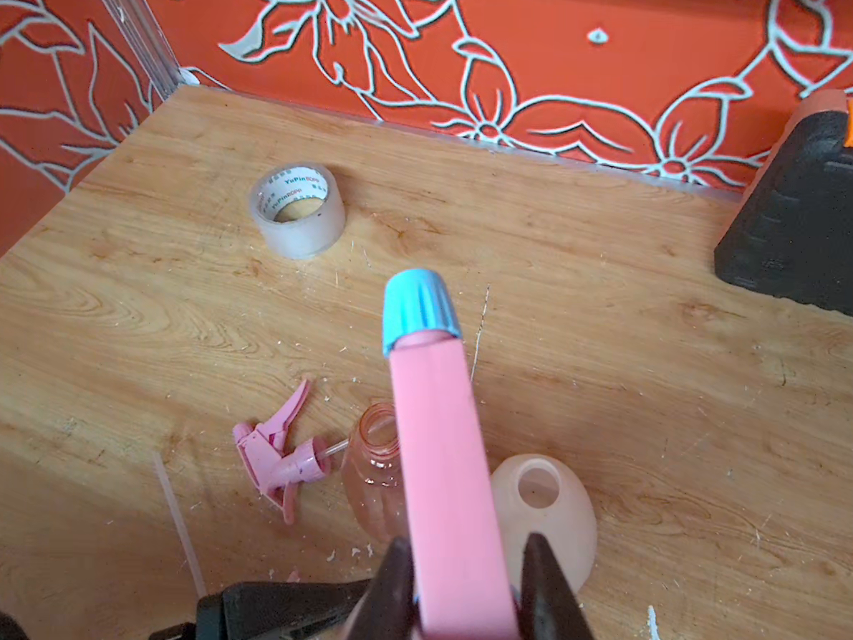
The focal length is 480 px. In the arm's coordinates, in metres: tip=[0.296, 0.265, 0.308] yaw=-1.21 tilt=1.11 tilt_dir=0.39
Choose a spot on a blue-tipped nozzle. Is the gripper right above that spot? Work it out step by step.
Blue-tipped nozzle: pixel (442, 433)
Spot straight below the gripper: (474, 562)
Offset right in the image ≈ -0.005 m
Offset up in the image ≈ 0.017 m
Image right, in the arm's axes = (cos(yaw), sin(yaw)) = (cos(-1.21), sin(-1.21)) = (0.353, -0.936)
Image up, in the arm's axes = (-sin(yaw), cos(yaw)) = (0.936, 0.353)
Move = offset right × image right + offset up × image up = -0.005 × (0.353, -0.936) + 0.017 × (0.936, 0.353) = (0.014, 0.011) m
Goal = tip + move = (0.296, 0.265) + (0.014, 0.011) = (0.310, 0.276) m
Length of the move = √(0.014² + 0.011²) = 0.018 m
Lined up (within 0.02 m)? 0.018 < 0.02, so yes
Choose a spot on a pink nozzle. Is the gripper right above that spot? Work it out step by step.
Pink nozzle: pixel (278, 456)
Spot straight below the gripper: (474, 562)
Offset right in the image ≈ -0.171 m
Offset up in the image ≈ 0.113 m
Image right, in the arm's axes = (cos(yaw), sin(yaw)) = (cos(-1.21), sin(-1.21)) = (0.353, -0.936)
Image up, in the arm's axes = (-sin(yaw), cos(yaw)) = (0.936, 0.353)
Move = offset right × image right + offset up × image up = -0.171 × (0.353, -0.936) + 0.113 × (0.936, 0.353) = (0.045, 0.200) m
Goal = tip + move = (0.296, 0.265) + (0.045, 0.200) = (0.341, 0.465) m
Length of the move = √(0.045² + 0.200²) = 0.205 m
Lined up (within 0.02 m)? 0.205 ≥ 0.02, so no
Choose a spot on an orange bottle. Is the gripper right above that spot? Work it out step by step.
Orange bottle: pixel (375, 464)
Spot straight below the gripper: (474, 562)
Offset right in the image ≈ -0.068 m
Offset up in the image ≈ 0.078 m
Image right, in the arm's axes = (cos(yaw), sin(yaw)) = (cos(-1.21), sin(-1.21)) = (0.353, -0.936)
Image up, in the arm's axes = (-sin(yaw), cos(yaw)) = (0.936, 0.353)
Move = offset right × image right + offset up × image up = -0.068 × (0.353, -0.936) + 0.078 × (0.936, 0.353) = (0.049, 0.091) m
Goal = tip + move = (0.296, 0.265) + (0.049, 0.091) = (0.345, 0.356) m
Length of the move = √(0.049² + 0.091²) = 0.103 m
Lined up (within 0.02 m)? 0.103 ≥ 0.02, so no
